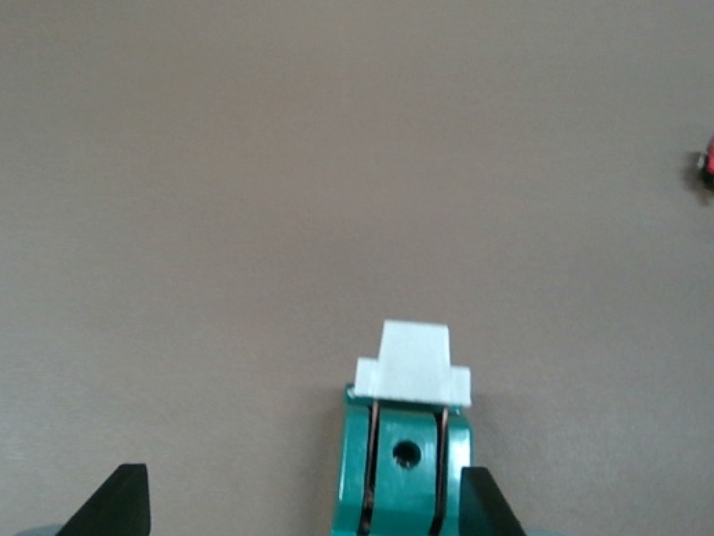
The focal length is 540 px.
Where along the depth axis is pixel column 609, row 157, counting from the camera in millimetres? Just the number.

290

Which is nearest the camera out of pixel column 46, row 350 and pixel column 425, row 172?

pixel column 46, row 350

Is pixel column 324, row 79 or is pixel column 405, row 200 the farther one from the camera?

pixel column 324, row 79

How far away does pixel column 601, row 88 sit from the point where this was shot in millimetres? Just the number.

317

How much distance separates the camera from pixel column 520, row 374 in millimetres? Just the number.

225

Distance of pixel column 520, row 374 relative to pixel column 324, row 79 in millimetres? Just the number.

198

